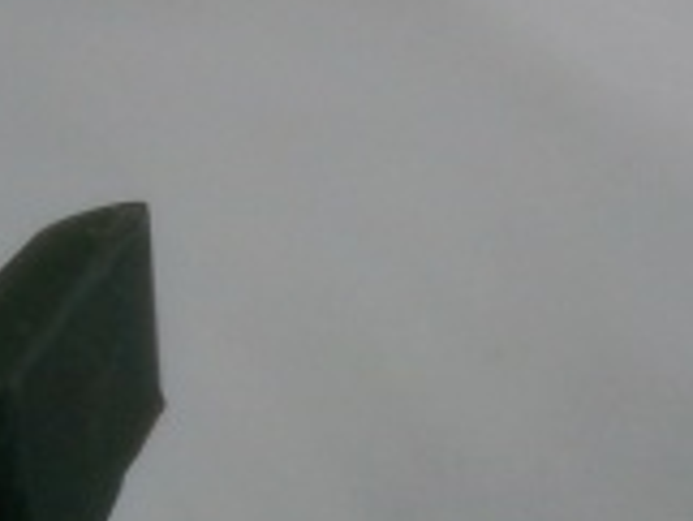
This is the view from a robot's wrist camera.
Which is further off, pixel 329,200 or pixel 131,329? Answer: pixel 329,200
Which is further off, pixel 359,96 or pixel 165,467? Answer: pixel 359,96
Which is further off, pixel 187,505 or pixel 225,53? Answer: pixel 225,53
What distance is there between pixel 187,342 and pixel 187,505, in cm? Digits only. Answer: 4.2
